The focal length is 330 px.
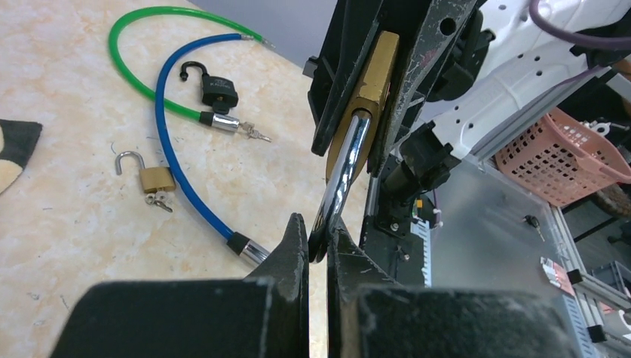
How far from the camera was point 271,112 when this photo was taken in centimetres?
59.5

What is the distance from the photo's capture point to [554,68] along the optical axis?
1.324 ft

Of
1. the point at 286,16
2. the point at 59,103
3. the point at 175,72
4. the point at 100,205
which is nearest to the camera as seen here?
the point at 100,205

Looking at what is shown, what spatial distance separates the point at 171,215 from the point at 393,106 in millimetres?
339

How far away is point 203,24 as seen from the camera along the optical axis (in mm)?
664

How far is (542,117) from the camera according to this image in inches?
30.08

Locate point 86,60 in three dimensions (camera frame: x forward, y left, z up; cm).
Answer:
(47.6, 33.5, 17.2)

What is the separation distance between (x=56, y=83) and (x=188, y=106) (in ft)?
0.544

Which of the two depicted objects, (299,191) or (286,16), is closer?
(299,191)

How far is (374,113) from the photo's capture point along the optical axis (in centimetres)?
12.7

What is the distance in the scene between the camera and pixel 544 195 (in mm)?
874

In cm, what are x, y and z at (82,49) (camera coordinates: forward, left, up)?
(48.6, 34.8, 19.3)

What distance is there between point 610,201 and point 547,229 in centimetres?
118.4

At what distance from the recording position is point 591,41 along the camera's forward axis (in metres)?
0.352

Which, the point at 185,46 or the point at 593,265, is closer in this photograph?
the point at 185,46

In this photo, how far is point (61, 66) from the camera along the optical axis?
0.453 meters

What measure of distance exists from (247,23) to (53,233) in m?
0.601

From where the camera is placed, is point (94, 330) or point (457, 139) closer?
point (94, 330)

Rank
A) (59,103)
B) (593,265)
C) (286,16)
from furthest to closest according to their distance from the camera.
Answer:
(593,265), (286,16), (59,103)

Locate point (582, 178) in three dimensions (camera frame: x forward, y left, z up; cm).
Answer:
(80.0, -67.2, 0.1)

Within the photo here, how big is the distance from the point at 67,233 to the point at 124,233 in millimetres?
51

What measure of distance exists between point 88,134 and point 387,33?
16.26 inches

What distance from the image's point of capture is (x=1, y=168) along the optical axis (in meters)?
0.327
